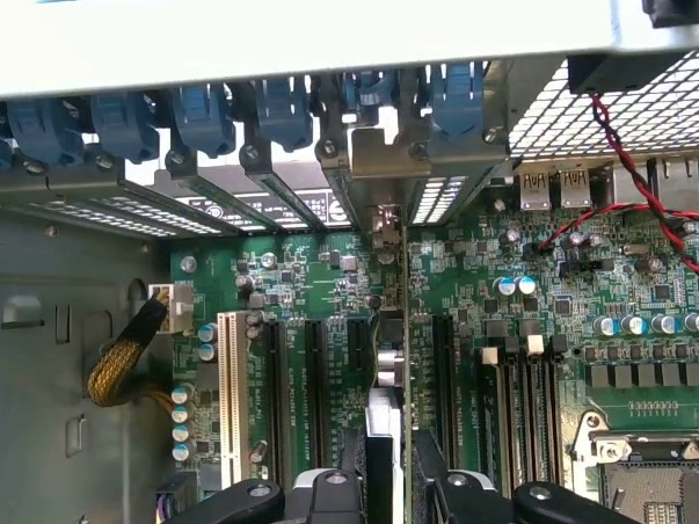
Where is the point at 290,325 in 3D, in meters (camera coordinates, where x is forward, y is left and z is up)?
(0.226, 0.029, -0.031)

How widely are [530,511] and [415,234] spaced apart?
15.2cm

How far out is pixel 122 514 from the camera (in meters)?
0.193

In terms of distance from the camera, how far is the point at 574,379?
21.2 centimetres

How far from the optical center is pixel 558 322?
0.215 m

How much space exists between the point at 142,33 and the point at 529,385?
20.4 cm

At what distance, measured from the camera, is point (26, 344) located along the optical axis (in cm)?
14.9

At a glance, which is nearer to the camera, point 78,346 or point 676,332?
point 78,346

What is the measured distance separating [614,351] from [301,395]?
0.150m

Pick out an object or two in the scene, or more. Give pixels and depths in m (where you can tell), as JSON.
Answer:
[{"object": "blue retaining clips", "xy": [283, 109], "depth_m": 0.106}, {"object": "gpu", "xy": [390, 334]}]

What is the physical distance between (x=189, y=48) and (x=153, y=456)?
7.94 inches

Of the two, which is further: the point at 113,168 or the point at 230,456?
the point at 230,456

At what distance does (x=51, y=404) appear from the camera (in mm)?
158

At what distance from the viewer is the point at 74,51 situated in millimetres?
80

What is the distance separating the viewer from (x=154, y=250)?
0.229m

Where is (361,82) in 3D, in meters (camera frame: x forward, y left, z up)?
(0.110, -0.003, 0.043)

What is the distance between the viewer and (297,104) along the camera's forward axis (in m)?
0.107

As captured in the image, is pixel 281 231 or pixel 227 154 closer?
pixel 227 154
